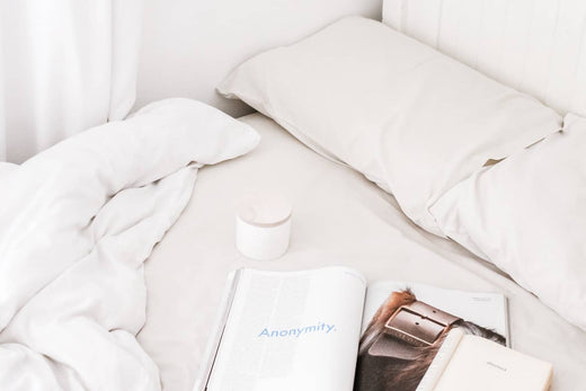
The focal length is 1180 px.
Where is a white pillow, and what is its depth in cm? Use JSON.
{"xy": [391, 108], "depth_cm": 235.7}
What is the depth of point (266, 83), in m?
2.519
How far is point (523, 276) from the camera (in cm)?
208.0
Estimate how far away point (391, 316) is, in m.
2.010
